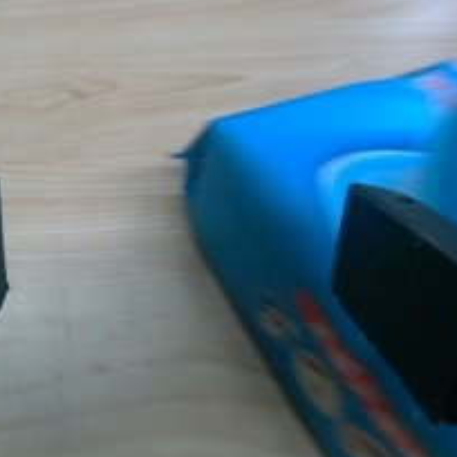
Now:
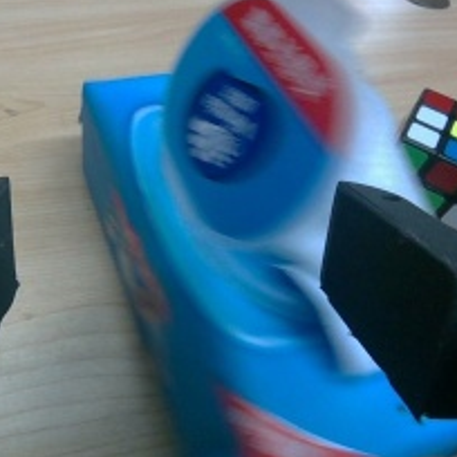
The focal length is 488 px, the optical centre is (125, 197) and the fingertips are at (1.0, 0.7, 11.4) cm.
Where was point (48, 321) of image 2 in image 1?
[126, 377]
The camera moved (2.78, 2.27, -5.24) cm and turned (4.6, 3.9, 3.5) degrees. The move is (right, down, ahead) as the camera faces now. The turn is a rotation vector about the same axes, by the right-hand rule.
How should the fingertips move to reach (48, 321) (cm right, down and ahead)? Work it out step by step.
Match in image 1: (126, 377)
Lens distortion: small
Without the rotation = (126, 377) rotated by (-4.6, -3.9, -3.5) degrees = (105, 424)
Parallax in y = 424 − 321 = 103 px
Pixels from centre = 424 − 197 = 227 px
Depth = (focal length × move down − pixels from centre × move ahead) ÷ parallax = (488 × 2.27 − 227 × (-5.24)) ÷ 103 = (1107.76 − (-1189.48)) ÷ 103 = 2297.24 ÷ 103 = 22.3 cm
Right of the camera = (x − centre x) × depth ÷ focal length = (48 − 125) × 22.3 ÷ 488 = -3.5 cm
Down from the camera = (y − centre y) × depth ÷ focal length = (321 − 197) × 22.3 ÷ 488 = 5.7 cm
Offset = (right, down, depth) − fingertips = (-3.5, 5.7, 22.3) − (1.0, 0.7, 11.4) = (-4.5, 5.0, 10.9) cm
Is that point where the fingertips would close? no
